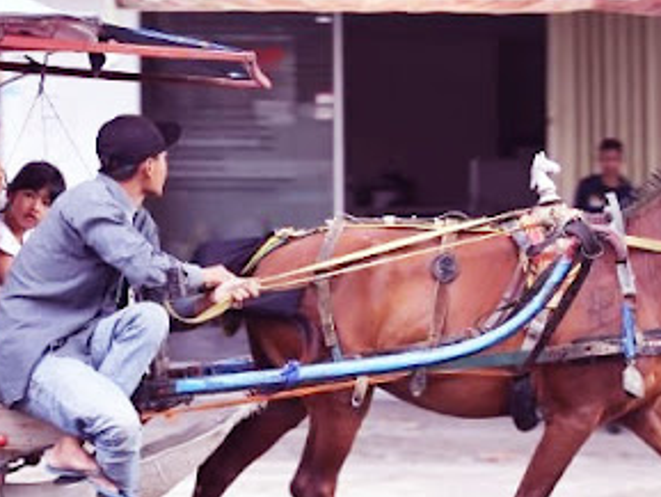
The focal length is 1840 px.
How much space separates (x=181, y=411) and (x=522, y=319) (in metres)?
1.29

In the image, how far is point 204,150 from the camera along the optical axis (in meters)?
14.0

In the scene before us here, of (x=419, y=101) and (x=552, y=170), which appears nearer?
(x=552, y=170)

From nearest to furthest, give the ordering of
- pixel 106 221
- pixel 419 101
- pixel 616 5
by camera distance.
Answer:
pixel 106 221 → pixel 616 5 → pixel 419 101

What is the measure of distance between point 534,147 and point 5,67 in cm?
773

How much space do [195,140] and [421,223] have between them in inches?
276

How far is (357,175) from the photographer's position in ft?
47.3

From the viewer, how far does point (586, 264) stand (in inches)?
267

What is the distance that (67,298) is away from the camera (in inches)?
254

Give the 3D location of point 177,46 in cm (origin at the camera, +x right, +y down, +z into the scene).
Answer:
(-57, -74, 676)

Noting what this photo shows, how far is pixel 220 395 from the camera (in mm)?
6772

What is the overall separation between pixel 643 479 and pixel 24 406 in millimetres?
5503

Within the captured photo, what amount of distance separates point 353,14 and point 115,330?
7.98m

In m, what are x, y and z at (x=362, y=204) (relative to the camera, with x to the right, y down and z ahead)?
(0.25, -0.34, 14.40)

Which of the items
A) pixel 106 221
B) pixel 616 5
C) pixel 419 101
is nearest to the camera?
pixel 106 221

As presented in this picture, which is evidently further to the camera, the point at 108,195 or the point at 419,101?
the point at 419,101

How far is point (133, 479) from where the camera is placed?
6.28 meters

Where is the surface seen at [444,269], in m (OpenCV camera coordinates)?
(0.43, 0.08, 6.99)

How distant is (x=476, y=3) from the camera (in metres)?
12.2

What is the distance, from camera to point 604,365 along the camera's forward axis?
6807 mm

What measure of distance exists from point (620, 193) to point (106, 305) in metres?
6.87

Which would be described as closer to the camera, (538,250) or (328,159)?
(538,250)

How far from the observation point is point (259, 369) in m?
7.04
